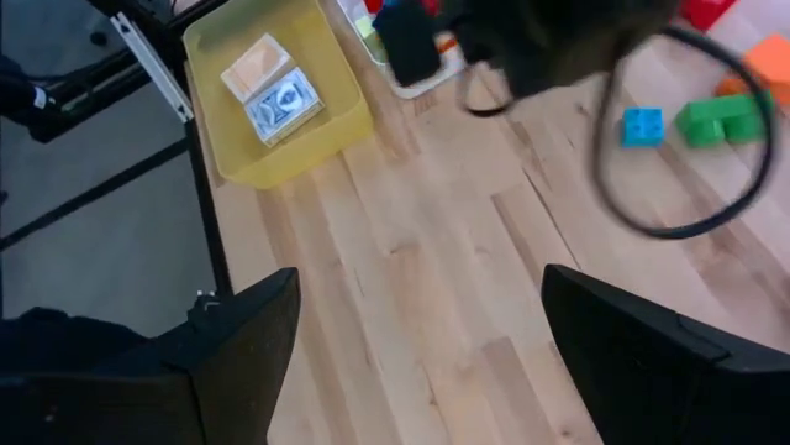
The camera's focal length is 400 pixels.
Distance between end-effector fingertips and the orange block at (767, 59)?
44.1 centimetres
Find the gripper displacement, left-right and up-down in the camera view, that aligns it with the blue block at (643, 119).
Right 23.1 centimetres / up 1.1 centimetres
If the hand keeps moving straight where it points, how far until the fingertips are level with the blue block at (643, 119)?
29.8 centimetres
